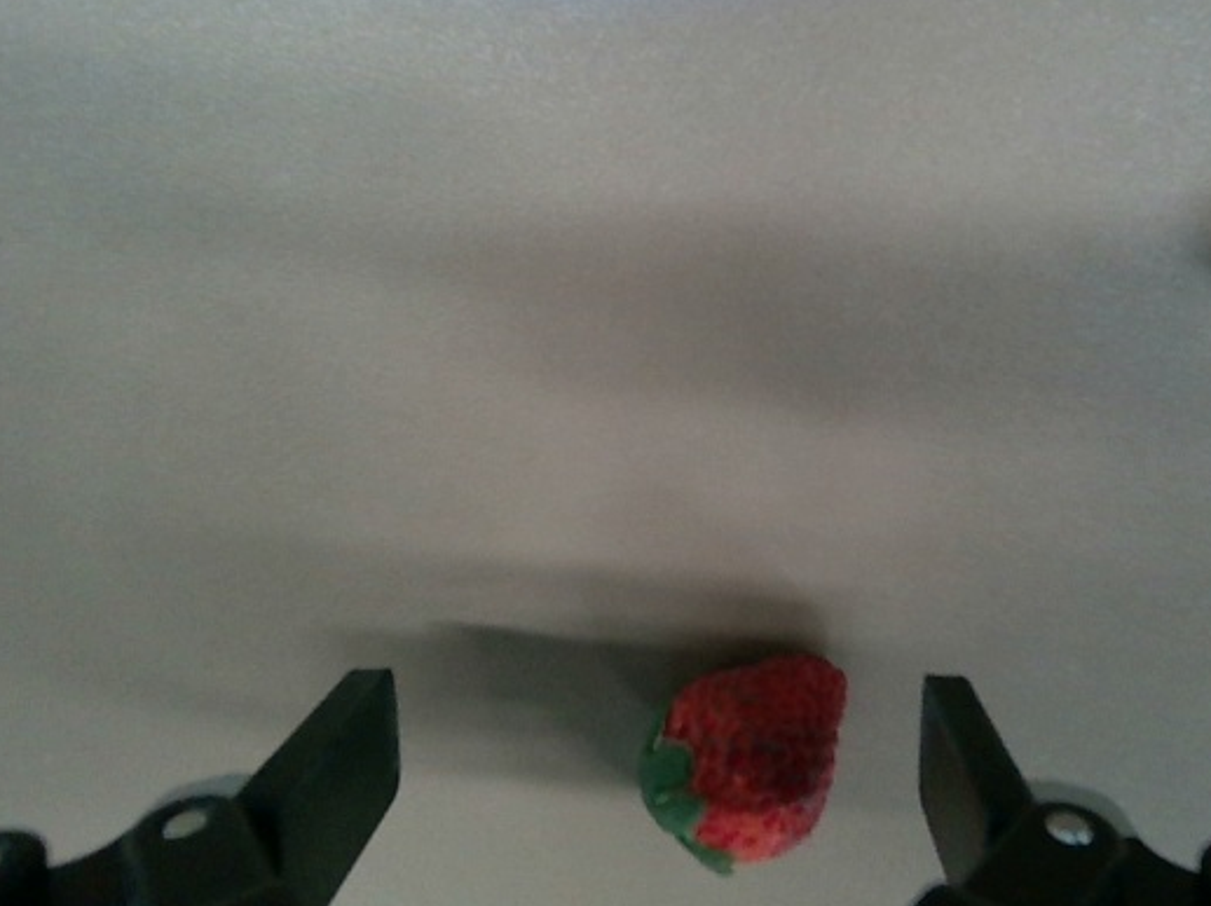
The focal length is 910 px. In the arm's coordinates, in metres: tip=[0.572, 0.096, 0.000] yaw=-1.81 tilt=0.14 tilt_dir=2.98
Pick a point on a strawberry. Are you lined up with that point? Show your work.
Strawberry: at (739, 759)
Going straight down, the gripper lands at: (667, 696)
Error right in the picture ~ 0.012 m
Error up in the picture ~ 0.000 m
Picture right, in the arm's axes = (cos(yaw), sin(yaw)) = (cos(-1.81), sin(-1.81)) = (-0.237, -0.972)
Picture up, in the arm's axes = (-sin(yaw), cos(yaw)) = (0.972, -0.237)
Move = error right * picture right + error up * picture up = 0.012 * (-0.237, -0.972) + 0.000 * (0.972, -0.237) = (-0.003, -0.012) m
Goal = tip + move = (0.572, 0.096) + (-0.003, -0.012) = (0.569, 0.084) m
Length of the move = sqrt((-0.003)**2 + (-0.012)**2) = 0.012 m
Lined up (within 0.02 m)? 0.012 < 0.02, so yes
